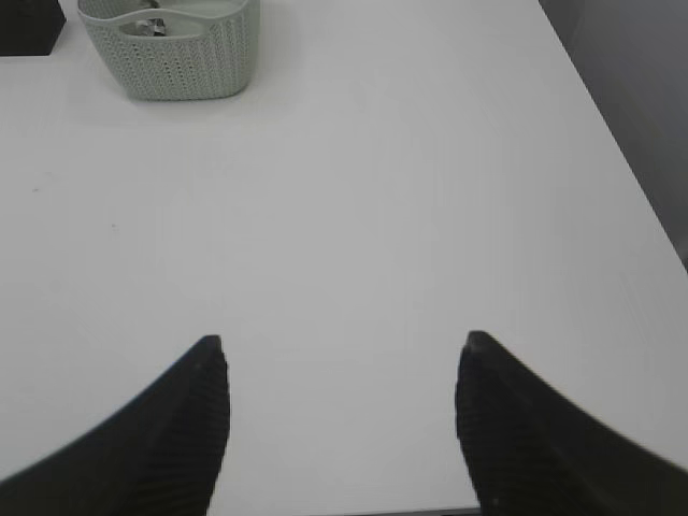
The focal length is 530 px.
| viewer distance to the basket @ <176, 48> | 45.6cm. |
| the surface at <68, 427> compared to the surface at <2, 88>, nearer | The surface at <68, 427>. |
| the surface at <135, 223> distance to camera | 42.1cm. |
